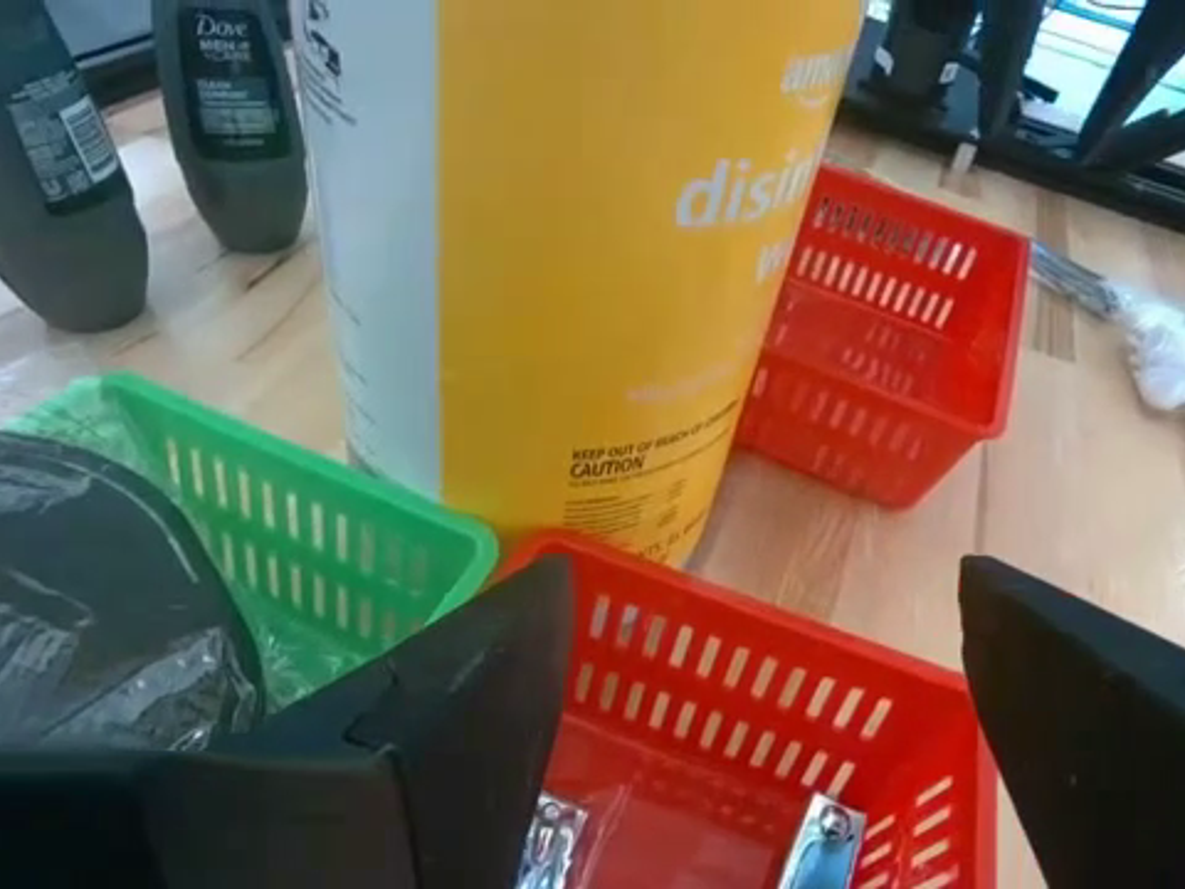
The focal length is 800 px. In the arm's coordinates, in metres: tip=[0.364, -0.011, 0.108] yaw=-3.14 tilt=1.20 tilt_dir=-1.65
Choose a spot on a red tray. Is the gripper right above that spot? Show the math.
Red tray: pixel (867, 297)
Spot straight below the gripper: below the picture
Gap right in the picture ≈ 0.088 m
Gap up in the picture ≈ 0.273 m
Picture right, in the arm's axes = (cos(yaw), sin(yaw)) = (cos(-3.14), sin(-3.14)) = (-1.000, -0.002)
Picture up, in the arm's axes = (-sin(yaw), cos(yaw)) = (0.002, -1.000)
Move = gap right · picture right + gap up · picture up = 0.088 · (-1.000, -0.002) + 0.273 · (0.002, -1.000) = (-0.087, -0.273) m
New position = tip + move = (0.364, -0.011) + (-0.087, -0.273) = (0.277, -0.284) m
Length of the move = √((-0.087)² + (-0.273)²) = 0.287 m
Lined up (within 0.02 m)? 0.287 ≥ 0.02, so no
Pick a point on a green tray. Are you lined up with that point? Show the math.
Green tray: pixel (346, 559)
Spot straight below the gripper: below the picture
Gap right in the picture ≈ -0.088 m
Gap up in the picture ≈ 0.065 m
Picture right, in the arm's axes = (cos(yaw), sin(yaw)) = (cos(-3.14), sin(-3.14)) = (-1.000, -0.002)
Picture up, in the arm's axes = (-sin(yaw), cos(yaw)) = (0.002, -1.000)
Move = gap right · picture right + gap up · picture up = -0.088 · (-1.000, -0.002) + 0.065 · (0.002, -1.000) = (0.088, -0.065) m
New position = tip + move = (0.364, -0.011) + (0.088, -0.065) = (0.452, -0.076) m
Length of the move = √(0.088² + (-0.065)²) = 0.109 m
Lined up (within 0.02 m)? 0.109 ≥ 0.02, so no
